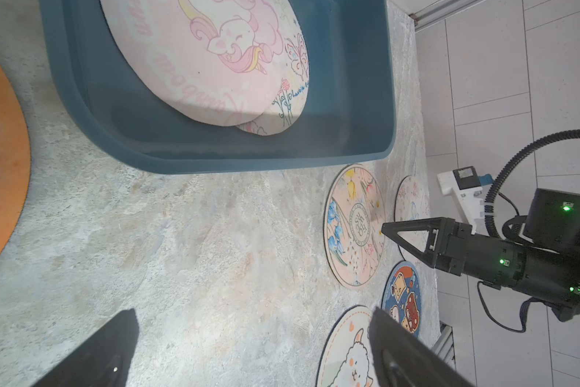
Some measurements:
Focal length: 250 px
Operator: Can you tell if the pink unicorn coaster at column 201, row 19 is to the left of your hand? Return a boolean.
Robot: true
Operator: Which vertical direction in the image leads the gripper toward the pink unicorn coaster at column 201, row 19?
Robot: up
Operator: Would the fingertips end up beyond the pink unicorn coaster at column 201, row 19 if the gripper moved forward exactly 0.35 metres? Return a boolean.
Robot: true
